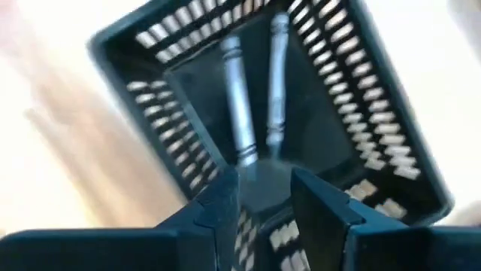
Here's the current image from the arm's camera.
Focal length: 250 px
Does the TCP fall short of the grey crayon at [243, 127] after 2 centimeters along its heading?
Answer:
yes
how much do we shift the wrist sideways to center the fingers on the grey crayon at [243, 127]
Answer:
1.2 centimeters left
